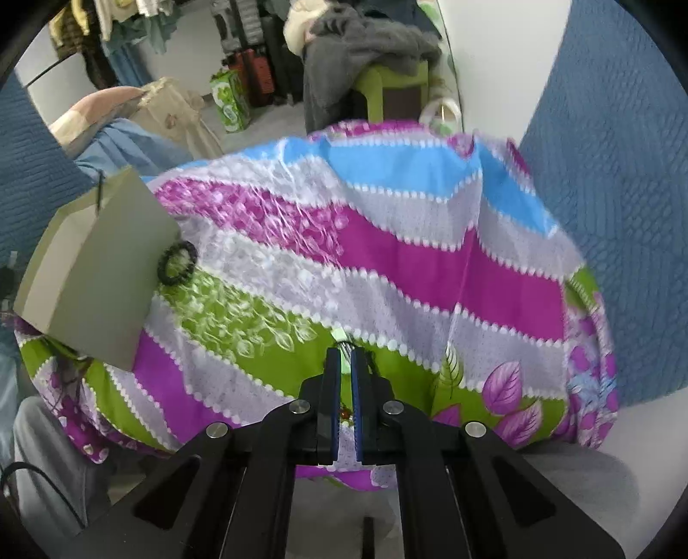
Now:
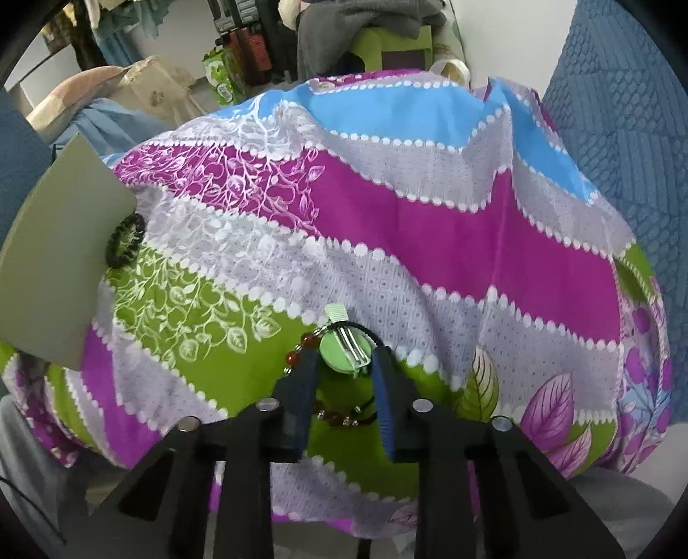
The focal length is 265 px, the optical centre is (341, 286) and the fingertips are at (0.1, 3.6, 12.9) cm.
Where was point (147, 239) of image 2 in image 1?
[201, 264]
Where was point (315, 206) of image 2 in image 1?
[340, 247]
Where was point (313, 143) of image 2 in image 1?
[337, 197]
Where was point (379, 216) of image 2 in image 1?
[384, 255]
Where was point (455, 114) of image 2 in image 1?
[443, 172]
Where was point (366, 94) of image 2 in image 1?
[374, 151]
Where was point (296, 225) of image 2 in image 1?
[326, 261]
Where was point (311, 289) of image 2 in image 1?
[339, 308]
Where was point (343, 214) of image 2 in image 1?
[359, 253]
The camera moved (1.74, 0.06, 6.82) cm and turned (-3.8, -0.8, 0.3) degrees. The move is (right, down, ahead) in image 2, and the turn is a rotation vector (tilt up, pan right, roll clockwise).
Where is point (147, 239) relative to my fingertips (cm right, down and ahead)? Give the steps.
In image 1: (201, 264)
Lens distortion: too large to triangulate
Depth by eye ≈ 16.6 cm
Right of the camera ≈ -15.4 cm
Down from the camera ≈ -3.8 cm
Offset = (right, down, depth) - fingertips = (-15.4, -3.8, 16.6) - (0.1, 3.6, 12.9) = (-15.5, -7.4, 3.7) cm
Between the fingers? no
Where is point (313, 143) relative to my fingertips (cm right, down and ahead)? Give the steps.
In image 1: (337, 197)
Lens distortion: too large to triangulate
Depth by eye ≈ 15.8 cm
Right of the camera ≈ -1.9 cm
Down from the camera ≈ -9.6 cm
Offset = (right, down, depth) - fingertips = (-1.9, -9.6, 15.8) - (0.1, 3.6, 12.9) = (-2.0, -13.2, 2.9) cm
Between the fingers? no
